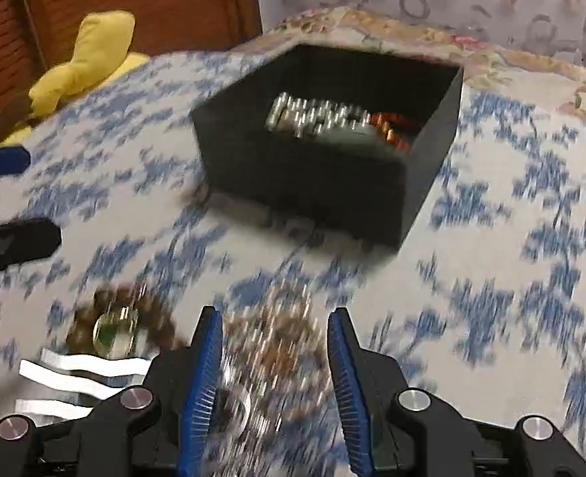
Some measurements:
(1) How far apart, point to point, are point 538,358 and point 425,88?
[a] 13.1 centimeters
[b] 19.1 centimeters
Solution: b
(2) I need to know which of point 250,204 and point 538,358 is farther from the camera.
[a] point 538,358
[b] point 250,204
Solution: b
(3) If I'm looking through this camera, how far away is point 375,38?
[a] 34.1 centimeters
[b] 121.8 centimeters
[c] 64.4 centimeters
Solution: b
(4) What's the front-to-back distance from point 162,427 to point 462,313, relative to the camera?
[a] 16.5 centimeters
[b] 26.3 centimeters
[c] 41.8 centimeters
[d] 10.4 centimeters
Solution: d
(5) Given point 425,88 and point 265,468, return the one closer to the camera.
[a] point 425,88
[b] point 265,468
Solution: b
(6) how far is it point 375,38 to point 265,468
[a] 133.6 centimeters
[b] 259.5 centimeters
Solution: a
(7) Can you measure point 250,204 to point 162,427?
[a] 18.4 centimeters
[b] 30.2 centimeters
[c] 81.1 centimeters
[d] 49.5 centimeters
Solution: a
